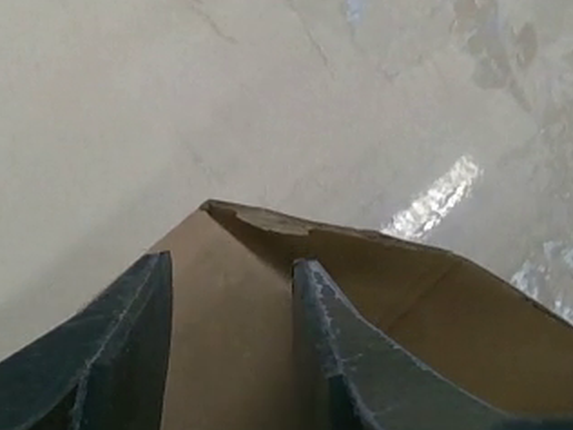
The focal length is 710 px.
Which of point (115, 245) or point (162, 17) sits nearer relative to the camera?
point (115, 245)

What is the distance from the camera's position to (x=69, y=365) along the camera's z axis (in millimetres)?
89

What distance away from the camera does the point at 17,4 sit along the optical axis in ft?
1.291

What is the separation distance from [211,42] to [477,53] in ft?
0.480

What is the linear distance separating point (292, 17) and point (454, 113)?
0.339 feet

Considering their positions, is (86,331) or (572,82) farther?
(572,82)

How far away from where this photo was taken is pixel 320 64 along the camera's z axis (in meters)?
0.381

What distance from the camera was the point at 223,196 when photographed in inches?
14.32

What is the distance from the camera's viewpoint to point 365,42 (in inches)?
15.11

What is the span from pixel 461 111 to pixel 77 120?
0.205m

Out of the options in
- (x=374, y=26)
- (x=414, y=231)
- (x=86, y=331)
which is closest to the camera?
(x=86, y=331)

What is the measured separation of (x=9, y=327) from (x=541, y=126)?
0.948 ft

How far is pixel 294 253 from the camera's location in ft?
0.641

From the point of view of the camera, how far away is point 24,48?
1.269 feet

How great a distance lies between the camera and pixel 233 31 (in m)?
0.387

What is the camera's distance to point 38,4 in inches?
15.48

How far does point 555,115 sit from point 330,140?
0.392ft

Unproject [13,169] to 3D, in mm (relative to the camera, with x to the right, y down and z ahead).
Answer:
(-144, -24, 369)

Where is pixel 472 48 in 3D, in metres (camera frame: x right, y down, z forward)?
(0.101, -0.091, 0.382)

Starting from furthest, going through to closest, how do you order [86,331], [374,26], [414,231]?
[374,26], [414,231], [86,331]

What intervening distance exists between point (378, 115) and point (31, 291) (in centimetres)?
19.9

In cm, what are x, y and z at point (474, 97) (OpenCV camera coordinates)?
(10.0, -6.3, 37.5)

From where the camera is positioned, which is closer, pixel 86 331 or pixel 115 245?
pixel 86 331
